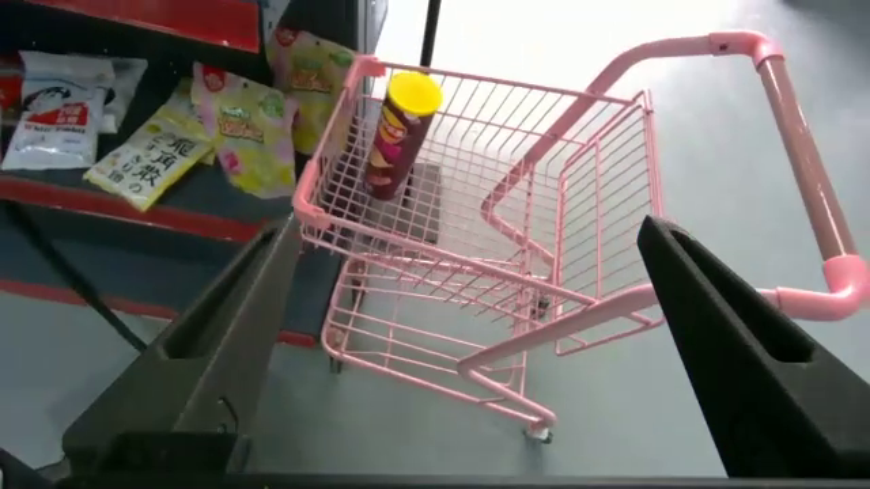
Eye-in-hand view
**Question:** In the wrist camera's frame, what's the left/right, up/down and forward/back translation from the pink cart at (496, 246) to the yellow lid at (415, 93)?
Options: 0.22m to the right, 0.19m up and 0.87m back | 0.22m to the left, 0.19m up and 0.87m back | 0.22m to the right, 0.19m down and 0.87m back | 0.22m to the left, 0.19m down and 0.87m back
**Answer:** 0.22m to the left, 0.19m up and 0.87m back

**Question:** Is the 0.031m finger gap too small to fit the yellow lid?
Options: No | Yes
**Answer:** Yes

